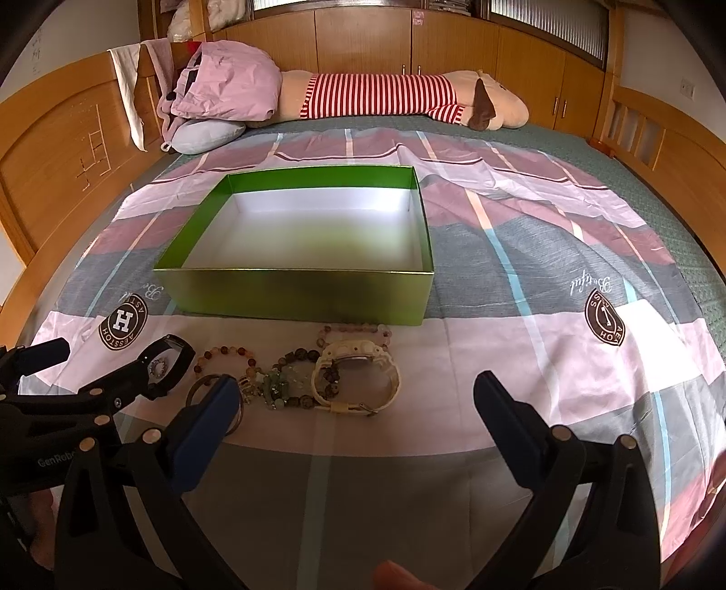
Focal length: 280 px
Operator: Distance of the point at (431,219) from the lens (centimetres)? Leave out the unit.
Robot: 37.4
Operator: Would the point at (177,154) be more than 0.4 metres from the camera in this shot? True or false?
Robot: True
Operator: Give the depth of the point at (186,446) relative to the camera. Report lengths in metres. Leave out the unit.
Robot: 0.062
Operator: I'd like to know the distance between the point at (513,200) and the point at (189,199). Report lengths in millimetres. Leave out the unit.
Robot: 609
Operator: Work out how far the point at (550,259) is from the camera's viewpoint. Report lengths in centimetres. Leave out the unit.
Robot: 30.8
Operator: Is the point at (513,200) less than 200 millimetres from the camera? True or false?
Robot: False
